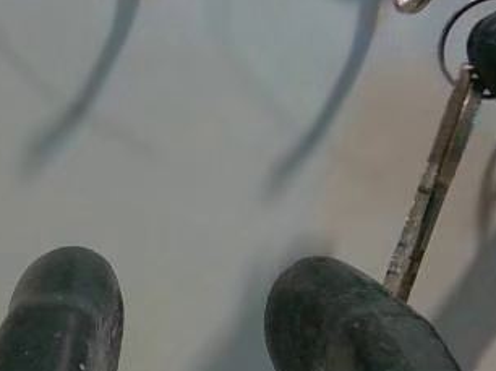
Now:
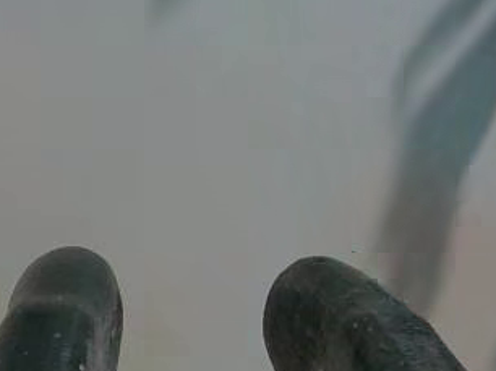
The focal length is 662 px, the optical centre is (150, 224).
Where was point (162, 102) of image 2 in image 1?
hidden
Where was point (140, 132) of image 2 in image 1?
hidden
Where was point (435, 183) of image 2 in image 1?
hidden
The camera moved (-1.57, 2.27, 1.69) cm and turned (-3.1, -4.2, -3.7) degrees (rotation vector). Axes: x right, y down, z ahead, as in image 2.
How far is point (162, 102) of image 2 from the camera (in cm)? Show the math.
Match in image 1: hidden, so can't triangulate
Depth by eye ≈ 15.5 cm
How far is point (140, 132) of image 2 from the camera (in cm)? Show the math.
Match in image 1: hidden, so can't triangulate
Depth by eye ≈ 15.7 cm
